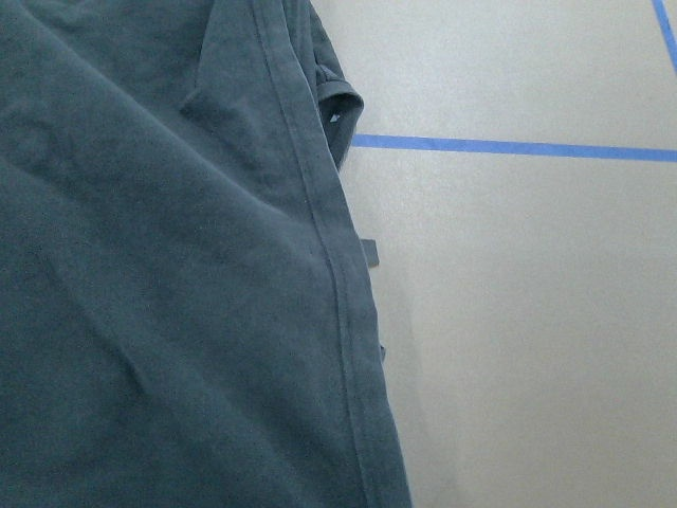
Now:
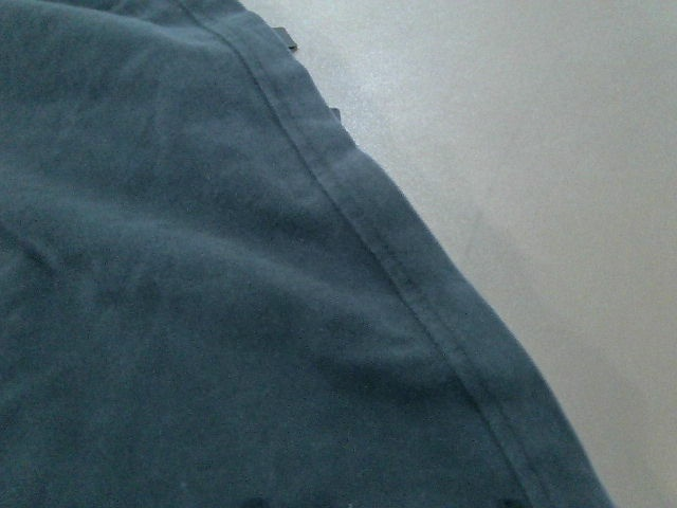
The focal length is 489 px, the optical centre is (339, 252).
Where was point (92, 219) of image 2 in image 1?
[180, 376]
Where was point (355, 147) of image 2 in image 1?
[385, 401]
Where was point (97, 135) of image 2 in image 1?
[207, 294]
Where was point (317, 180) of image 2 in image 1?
[347, 418]
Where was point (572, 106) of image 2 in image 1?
[555, 419]
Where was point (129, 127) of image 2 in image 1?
[232, 301]
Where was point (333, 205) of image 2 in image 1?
[350, 447]
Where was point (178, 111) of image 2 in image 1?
[272, 311]
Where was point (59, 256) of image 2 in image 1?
[146, 389]
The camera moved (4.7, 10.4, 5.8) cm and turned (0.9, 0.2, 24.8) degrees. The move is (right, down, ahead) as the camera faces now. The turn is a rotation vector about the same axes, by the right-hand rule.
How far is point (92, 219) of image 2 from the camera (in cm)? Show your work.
Match in image 1: (180, 376)
Lens distortion: small
With the camera's turn undone = (180, 376) rotated by (-0.9, -0.2, -24.8) degrees = (246, 440)
Parallax in y = 440 - 219 = 221 px
Pixels from centre = 440 - 252 = 188 px
Depth = (focal length × move down - pixels from centre × move ahead) / parallax = (489 × 10.4 - 188 × 5.8) / 221 = (5085.6 - 1090.4) / 221 = 3995.2 / 221 = 18.1 cm
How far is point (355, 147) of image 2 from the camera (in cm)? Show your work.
Match in image 1: (385, 401)
Lens distortion: small
With the camera's turn undone = (385, 401) rotated by (-0.9, -0.2, -24.8) degrees = (444, 376)
Parallax in y = 376 - 147 = 229 px
Pixels from centre = 376 - 252 = 124 px
Depth = (focal length × move down - pixels from centre × move ahead) / parallax = (489 × 10.4 - 124 × 5.8) / 229 = (5085.6 - 719.2) / 229 = 4366.4 / 229 = 19.1 cm
